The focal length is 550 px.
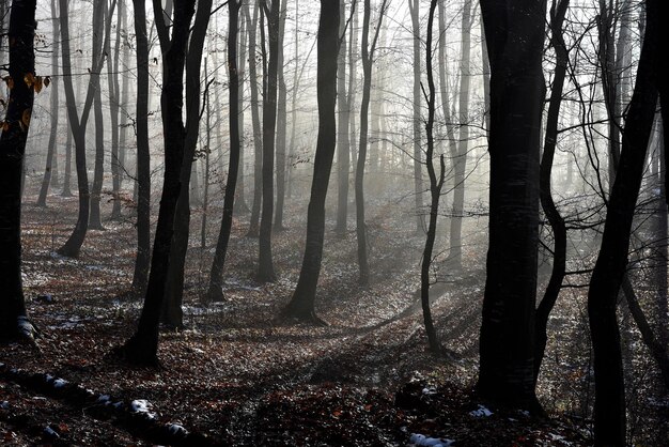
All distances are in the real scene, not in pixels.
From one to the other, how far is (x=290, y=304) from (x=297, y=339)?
1.90 meters

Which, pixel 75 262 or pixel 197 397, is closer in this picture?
pixel 197 397

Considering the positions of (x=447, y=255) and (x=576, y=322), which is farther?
(x=447, y=255)

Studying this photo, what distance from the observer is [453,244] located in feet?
76.9

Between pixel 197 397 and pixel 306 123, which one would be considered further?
pixel 306 123

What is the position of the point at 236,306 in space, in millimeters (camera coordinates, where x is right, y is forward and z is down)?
(-2664, 14961, 2257)

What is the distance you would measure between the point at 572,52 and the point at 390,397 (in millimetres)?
9566

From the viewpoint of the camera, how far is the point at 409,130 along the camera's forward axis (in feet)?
148

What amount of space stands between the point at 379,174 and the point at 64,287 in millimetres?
24750

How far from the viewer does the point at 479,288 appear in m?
20.2

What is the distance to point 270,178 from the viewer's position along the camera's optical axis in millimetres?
18297

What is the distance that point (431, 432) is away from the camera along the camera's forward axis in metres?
5.75

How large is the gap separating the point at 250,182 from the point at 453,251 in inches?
869

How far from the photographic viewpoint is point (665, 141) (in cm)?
315

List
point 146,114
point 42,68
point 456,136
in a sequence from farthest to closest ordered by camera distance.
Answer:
point 42,68 → point 456,136 → point 146,114

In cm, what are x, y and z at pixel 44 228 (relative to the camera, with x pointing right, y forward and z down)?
(-1214, 2297, 20)

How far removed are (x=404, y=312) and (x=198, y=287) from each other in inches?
263

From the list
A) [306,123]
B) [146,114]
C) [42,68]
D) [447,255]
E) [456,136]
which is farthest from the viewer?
[42,68]

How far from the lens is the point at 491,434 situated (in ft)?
17.9

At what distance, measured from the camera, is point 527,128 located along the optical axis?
670 centimetres

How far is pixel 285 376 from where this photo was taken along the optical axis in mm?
9414

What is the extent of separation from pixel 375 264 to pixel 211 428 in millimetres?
17405

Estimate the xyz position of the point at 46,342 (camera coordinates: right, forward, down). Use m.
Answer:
(-4.39, 8.37, 1.82)
